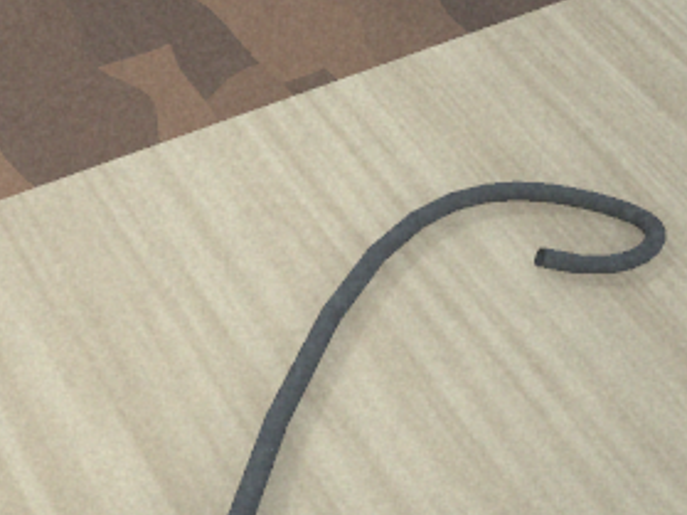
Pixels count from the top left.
### Checking: how far is point (124, 457) from my camera right now? Round it.
15 cm

### Find the distance between point (538, 247) and the camera. Round it.
22 cm

### I want the one farther from the camera, point (163, 373) or point (570, 257).
point (570, 257)

### Guess how far point (678, 166) is from the lens. Round it.
27 cm

### what depth is point (493, 417) at
Round it.
18 cm

### What's the distance from my viewpoint to point (402, 232)? Round it.
20 cm

### Taking depth into account, what's the distance between point (402, 232) and point (538, 247)? Round it.
5 cm

